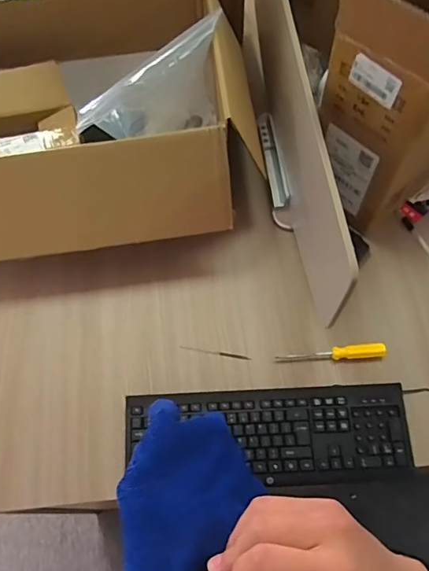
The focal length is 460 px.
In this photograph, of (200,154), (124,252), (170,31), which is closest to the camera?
(200,154)

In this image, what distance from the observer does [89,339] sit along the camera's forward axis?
800 millimetres

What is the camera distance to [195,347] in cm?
79.4

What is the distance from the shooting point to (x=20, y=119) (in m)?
0.877

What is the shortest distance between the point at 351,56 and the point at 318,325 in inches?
16.18

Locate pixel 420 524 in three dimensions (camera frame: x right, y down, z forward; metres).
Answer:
(0.641, 0.747, 1.365)

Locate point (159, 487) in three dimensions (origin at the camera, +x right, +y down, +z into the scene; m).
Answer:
(-0.039, 0.142, 0.308)

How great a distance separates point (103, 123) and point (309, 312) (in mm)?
458

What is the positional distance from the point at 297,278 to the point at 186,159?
28.8cm

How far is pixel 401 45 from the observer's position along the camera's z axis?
59.8 cm

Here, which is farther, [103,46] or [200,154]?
[103,46]

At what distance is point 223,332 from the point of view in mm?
809

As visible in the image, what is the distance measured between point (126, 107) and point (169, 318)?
0.346 meters

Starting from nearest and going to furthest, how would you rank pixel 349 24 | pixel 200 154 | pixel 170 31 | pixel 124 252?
pixel 349 24
pixel 200 154
pixel 124 252
pixel 170 31

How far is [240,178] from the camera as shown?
0.950 m

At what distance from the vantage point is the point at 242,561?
24.6cm

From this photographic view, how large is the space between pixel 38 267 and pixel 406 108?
0.640m

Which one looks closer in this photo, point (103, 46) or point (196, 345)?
point (196, 345)

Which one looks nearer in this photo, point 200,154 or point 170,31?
point 200,154

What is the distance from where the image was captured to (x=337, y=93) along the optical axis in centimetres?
71.9

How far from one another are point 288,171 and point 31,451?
67.3 cm

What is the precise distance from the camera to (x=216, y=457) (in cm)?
35.7

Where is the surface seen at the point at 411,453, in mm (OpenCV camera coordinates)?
(308, 265, 699)
